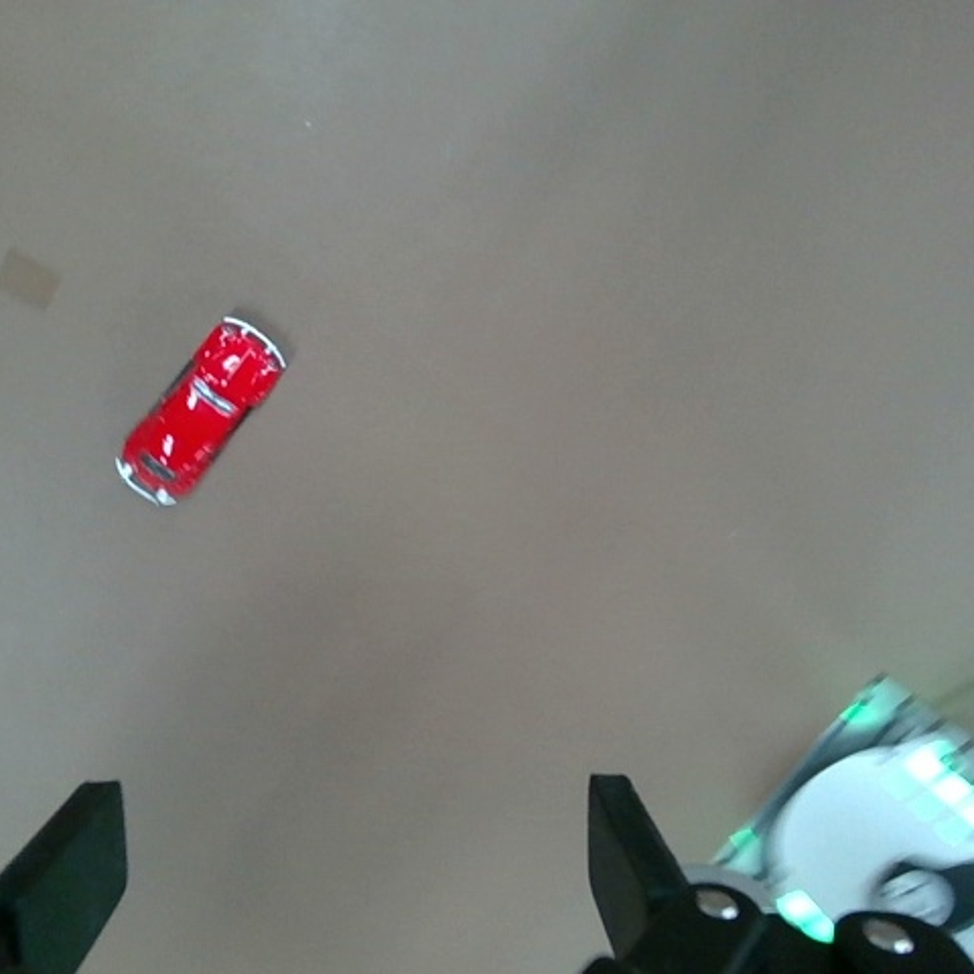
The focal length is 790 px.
Based on this wrist cam shot, is the toy at 203,408 left of where the TCP is now? Reply YES or NO.
Answer: YES
In the approach direction, what's the distance between the fingertips and the toy at 203,408 in inches? Number only.
Answer: 11.1
As the gripper's camera sees it, which way, up or down, to aim at the toy at 203,408?
Answer: up
